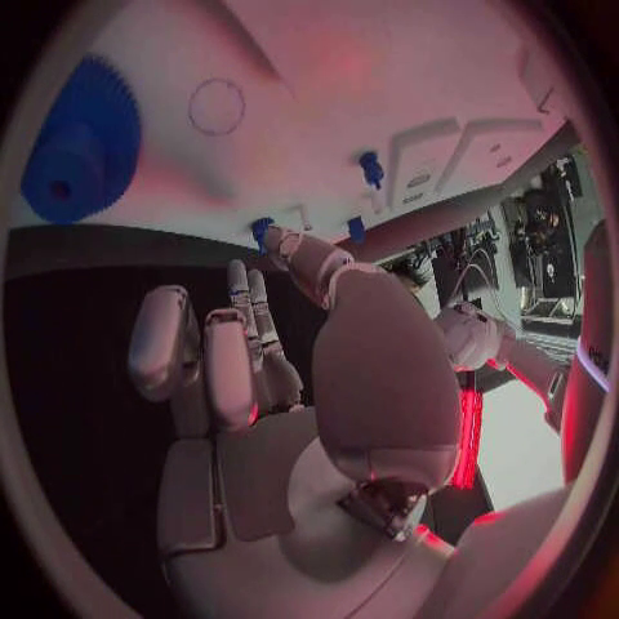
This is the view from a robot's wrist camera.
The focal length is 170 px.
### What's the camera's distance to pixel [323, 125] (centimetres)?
Close to 7.2 cm.

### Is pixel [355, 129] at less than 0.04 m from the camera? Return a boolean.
false

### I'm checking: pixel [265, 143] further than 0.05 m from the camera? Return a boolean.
true

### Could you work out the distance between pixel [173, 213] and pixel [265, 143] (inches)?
The distance is about 2.8 in.

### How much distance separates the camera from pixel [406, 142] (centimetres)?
Looks like 8.5 cm.

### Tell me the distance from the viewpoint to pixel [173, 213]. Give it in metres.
Around 0.089 m.

